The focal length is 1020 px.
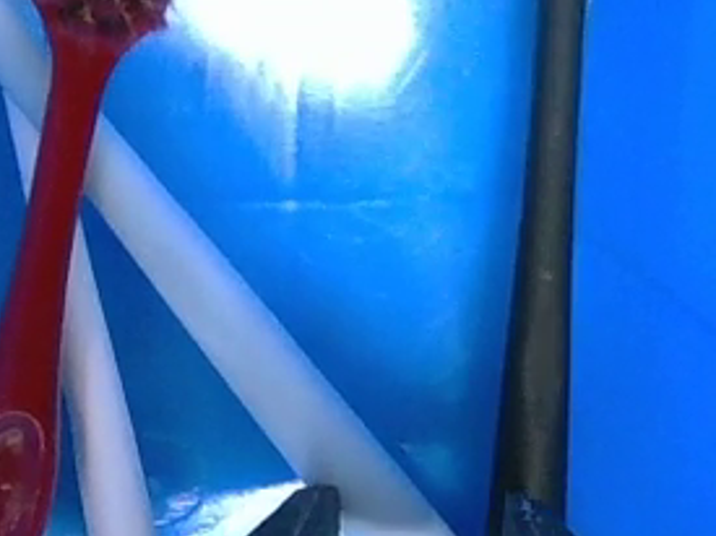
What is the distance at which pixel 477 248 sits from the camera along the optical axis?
0.151 metres

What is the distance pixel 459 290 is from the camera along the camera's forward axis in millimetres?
152

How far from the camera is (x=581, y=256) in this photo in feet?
0.488

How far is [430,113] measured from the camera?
144 millimetres

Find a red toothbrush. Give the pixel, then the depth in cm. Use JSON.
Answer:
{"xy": [45, 282], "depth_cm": 12.7}

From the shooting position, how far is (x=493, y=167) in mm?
148

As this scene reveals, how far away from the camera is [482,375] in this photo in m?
0.157

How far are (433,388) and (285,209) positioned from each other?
36 mm

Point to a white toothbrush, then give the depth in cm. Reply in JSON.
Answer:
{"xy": [175, 269], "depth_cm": 13.0}

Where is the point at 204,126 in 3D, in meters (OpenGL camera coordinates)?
(-0.020, 0.018, -0.138)

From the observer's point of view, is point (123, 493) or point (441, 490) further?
point (441, 490)

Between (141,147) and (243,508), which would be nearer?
(141,147)

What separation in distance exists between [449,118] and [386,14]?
0.053 feet

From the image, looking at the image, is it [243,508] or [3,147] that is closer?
[3,147]

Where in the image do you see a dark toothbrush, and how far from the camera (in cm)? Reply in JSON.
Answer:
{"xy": [540, 230], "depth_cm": 14.9}

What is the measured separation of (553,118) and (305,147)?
3.5 centimetres

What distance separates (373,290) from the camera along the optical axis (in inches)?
5.90

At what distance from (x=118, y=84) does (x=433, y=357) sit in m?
0.059

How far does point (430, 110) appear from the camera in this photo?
14.4 cm

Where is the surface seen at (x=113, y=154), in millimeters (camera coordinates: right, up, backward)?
(-29, 13, -128)
